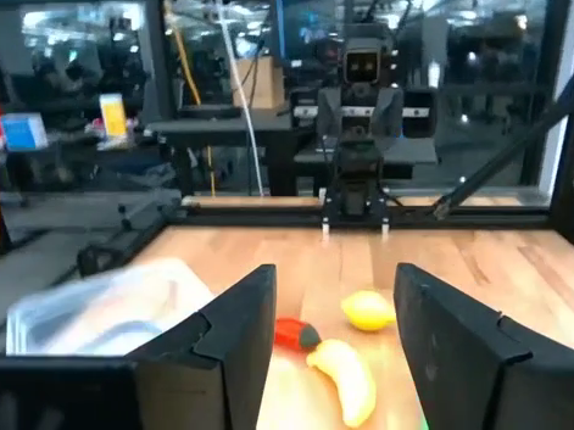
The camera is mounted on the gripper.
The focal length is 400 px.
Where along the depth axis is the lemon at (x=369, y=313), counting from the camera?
Estimated at 17.3 in.

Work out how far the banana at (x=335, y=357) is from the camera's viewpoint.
Roughly 14.8 in from the viewpoint.

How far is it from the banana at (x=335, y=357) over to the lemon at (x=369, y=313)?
I'd say 3.1 in.

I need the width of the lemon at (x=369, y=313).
It's about 1.9 in across.

